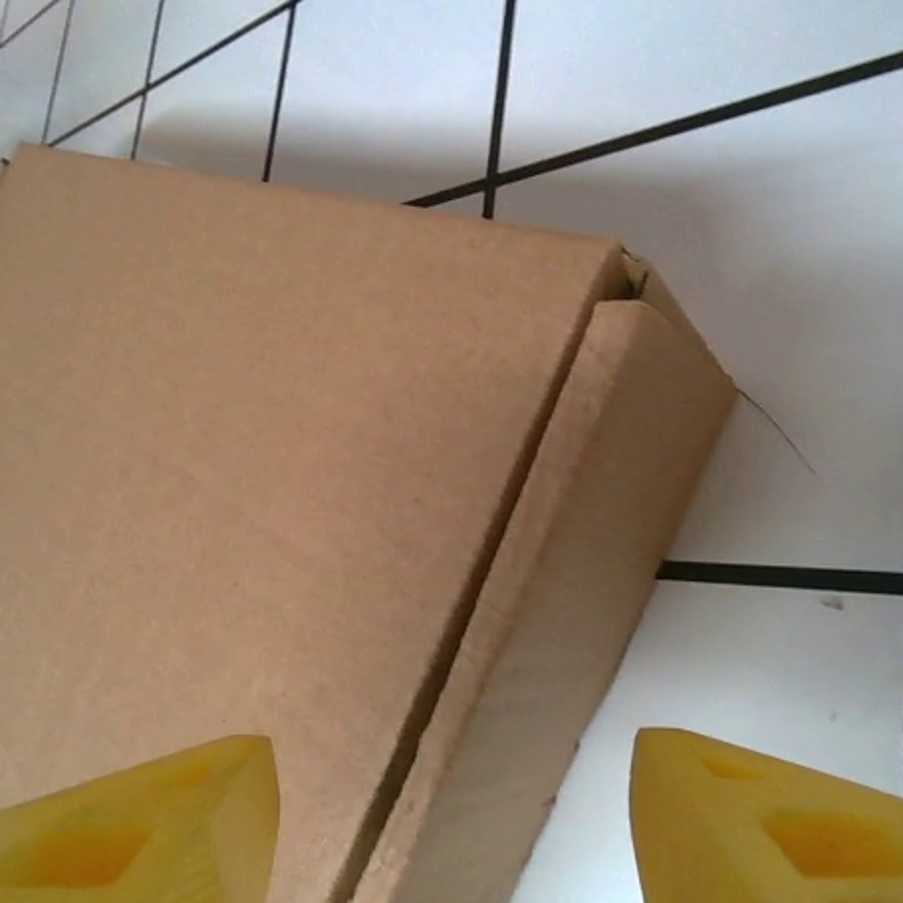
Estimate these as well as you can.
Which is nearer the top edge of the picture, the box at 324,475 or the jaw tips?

the box at 324,475

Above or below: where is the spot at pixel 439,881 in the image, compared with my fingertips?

below

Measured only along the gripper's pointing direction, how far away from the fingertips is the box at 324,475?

0.067 metres

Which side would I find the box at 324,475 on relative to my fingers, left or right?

left

